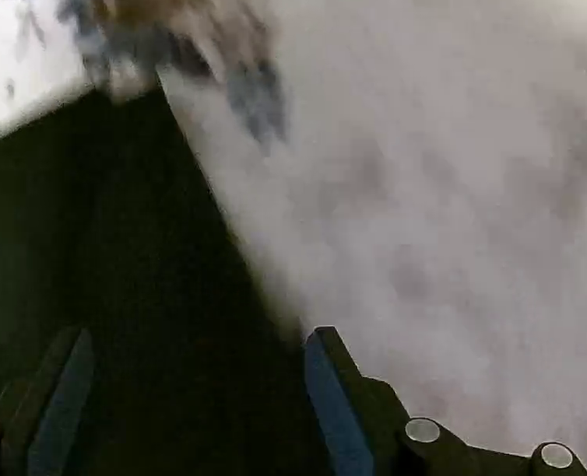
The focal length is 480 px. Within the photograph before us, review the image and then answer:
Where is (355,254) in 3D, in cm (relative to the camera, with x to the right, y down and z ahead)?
(1.5, 0.4, 11.5)

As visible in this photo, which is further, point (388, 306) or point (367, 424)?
point (388, 306)

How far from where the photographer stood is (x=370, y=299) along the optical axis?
4.49 inches

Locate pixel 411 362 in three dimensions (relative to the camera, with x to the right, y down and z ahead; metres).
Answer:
(0.029, 0.029, 0.111)

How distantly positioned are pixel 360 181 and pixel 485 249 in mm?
34

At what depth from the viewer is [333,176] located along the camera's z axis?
0.117m

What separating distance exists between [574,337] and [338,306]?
0.061 m

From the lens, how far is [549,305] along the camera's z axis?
0.104 m

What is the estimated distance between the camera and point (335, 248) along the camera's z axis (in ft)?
0.383

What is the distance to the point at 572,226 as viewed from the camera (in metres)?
0.103

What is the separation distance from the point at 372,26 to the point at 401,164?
0.036m

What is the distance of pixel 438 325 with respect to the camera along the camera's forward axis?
0.360 feet

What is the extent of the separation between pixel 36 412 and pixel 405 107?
0.338 ft

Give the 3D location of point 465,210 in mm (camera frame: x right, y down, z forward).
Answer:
(41, -6, 109)

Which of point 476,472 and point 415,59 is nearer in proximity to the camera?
point 476,472

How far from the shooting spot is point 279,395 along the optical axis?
0.123 meters

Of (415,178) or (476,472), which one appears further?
(415,178)

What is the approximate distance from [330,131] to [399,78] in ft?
0.073

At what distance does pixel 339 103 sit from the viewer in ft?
0.386

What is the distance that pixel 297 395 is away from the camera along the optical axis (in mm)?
122

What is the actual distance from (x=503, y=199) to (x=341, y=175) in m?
0.040
